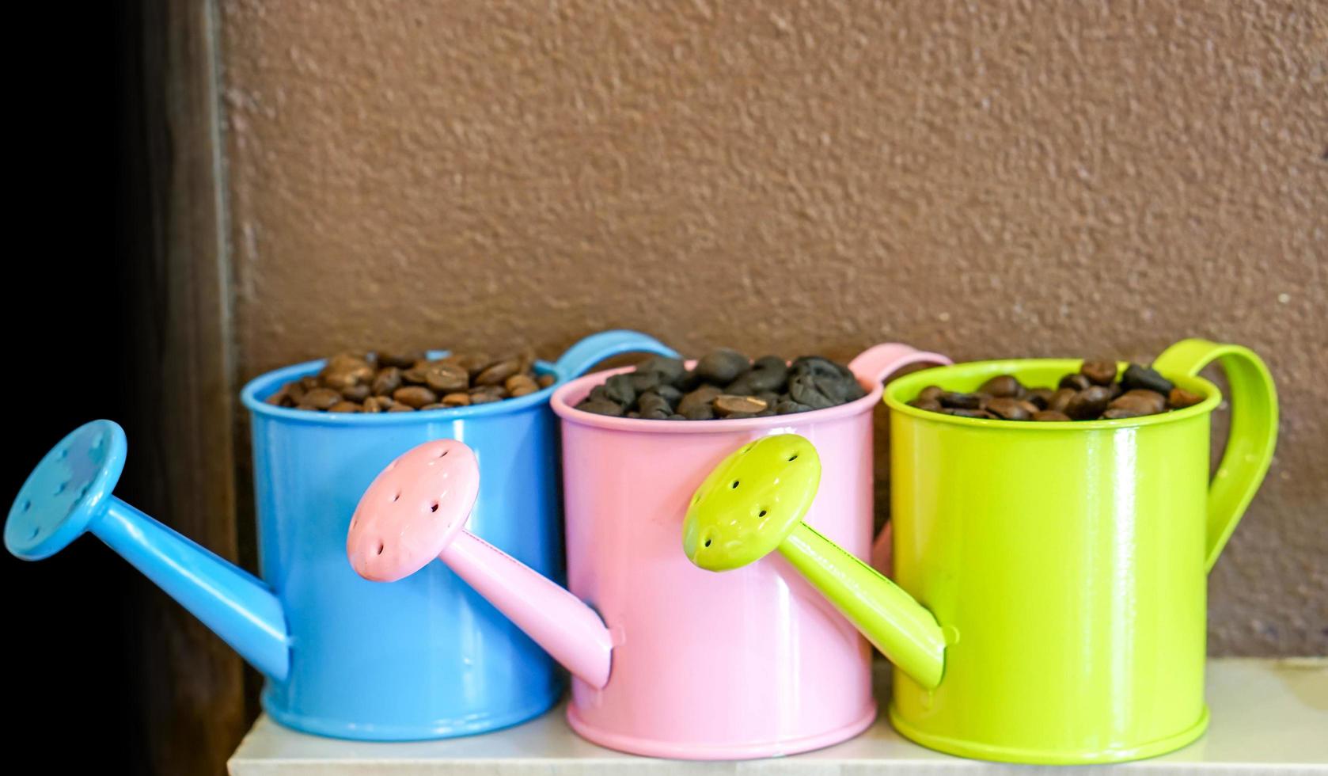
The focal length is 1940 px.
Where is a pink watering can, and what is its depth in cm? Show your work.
Pixel: (650, 589)
Edges: (362, 499), (867, 648)
Apparent size = sqrt((867 - 362)**2 + (648 - 499)**2) = 527 px
True size ~ 10.2 cm
Depth = focal length * true size / apparent size = 1940 * 10.2 / 527 = 37.5 cm
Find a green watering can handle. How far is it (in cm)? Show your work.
Pixel: (1243, 429)
Edges: (1212, 568), (1224, 344)
Apparent size = sqrt((1224 - 1212)**2 + (568 - 344)**2) = 224 px
True size ~ 4.7 cm
Depth = focal length * true size / apparent size = 1940 * 4.7 / 224 = 40.7 cm
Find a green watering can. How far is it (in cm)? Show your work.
Pixel: (1026, 560)
Edges: (699, 564), (1220, 548)
Apparent size = sqrt((1220 - 699)**2 + (564 - 548)**2) = 521 px
True size ~ 10.0 cm
Depth = focal length * true size / apparent size = 1940 * 10.0 / 521 = 37.2 cm
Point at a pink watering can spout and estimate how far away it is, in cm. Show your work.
Pixel: (437, 530)
Edges: (373, 482), (610, 663)
Apparent size = sqrt((610 - 373)**2 + (663 - 482)**2) = 298 px
True size ~ 5.5 cm
Depth = focal length * true size / apparent size = 1940 * 5.5 / 298 = 35.8 cm
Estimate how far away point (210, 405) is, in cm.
44.3
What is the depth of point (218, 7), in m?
0.43
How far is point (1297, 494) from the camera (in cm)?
42.6
